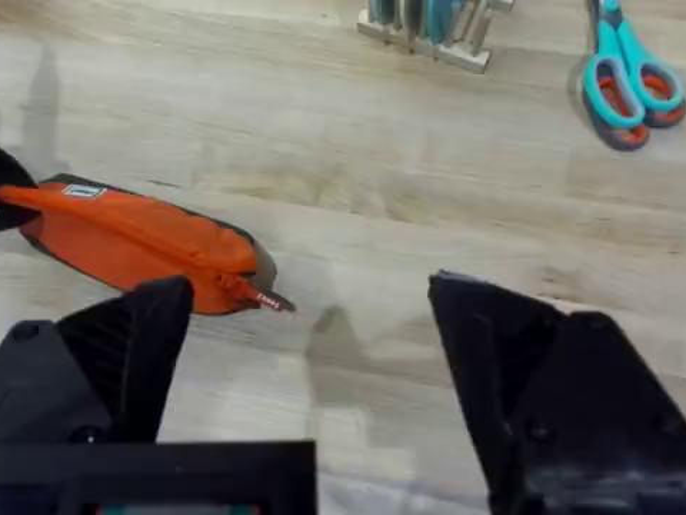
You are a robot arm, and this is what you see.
> Depth reading at point (46, 219)?
Estimated at 42.0 cm.
> Looking at this photo, what's the depth of point (50, 172)?
Maybe 49.8 cm.
> What's the camera depth reading for point (572, 286)?
Around 45.9 cm.
> Checking: how far is point (267, 258) from point (572, 286)?
Close to 26.5 cm.
